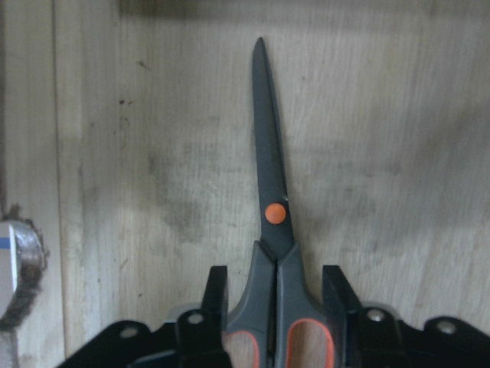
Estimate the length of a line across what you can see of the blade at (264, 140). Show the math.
Physical span ≈ 9.3 cm
Edge pixels: (253, 50), (279, 257)
Apparent span = sqrt((279 - 253)^2 + (257 - 50)^2) = 209 px
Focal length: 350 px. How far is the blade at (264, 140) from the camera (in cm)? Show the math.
Distance = focal length * physical span / apparent span = 350 * 9.3 / 209 = 15.6 cm
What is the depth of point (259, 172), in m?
0.162
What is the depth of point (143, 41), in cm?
15.7
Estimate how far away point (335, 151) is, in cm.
16.5
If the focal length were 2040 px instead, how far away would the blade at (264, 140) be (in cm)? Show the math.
Distance = focal length * physical span / apparent span = 2040 * 9.3 / 209 = 90.8 cm
